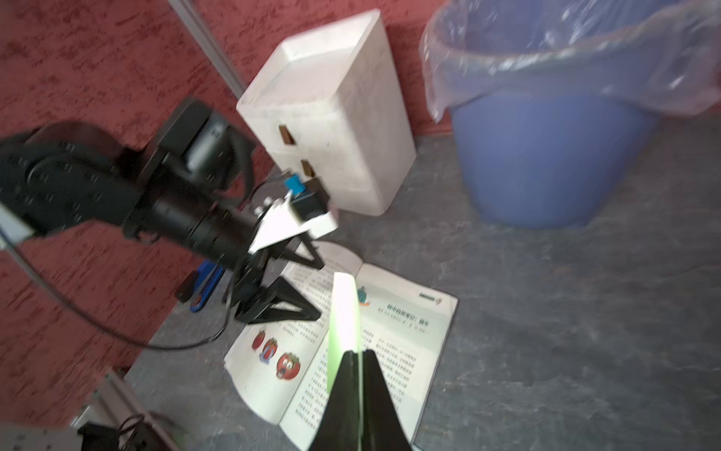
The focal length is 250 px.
Prompt: What depth would a depth sensor at the camera report for the surface at (494, 82)? I need it in centimeters. Leave out the unit.
Response: 22.4

Prompt: Compare the surface at (456, 44) with the note located at (342, 309): which one is closer to the camera?
Response: note located at (342, 309)

Prompt: please estimate depth for the surface at (118, 276)
I need it in centimeters. Leave out the unit.
Response: 58.6

Prompt: Would you say the surface at (450, 359) is behind the surface at (296, 22), depth-wise, from the camera's view?
Response: no

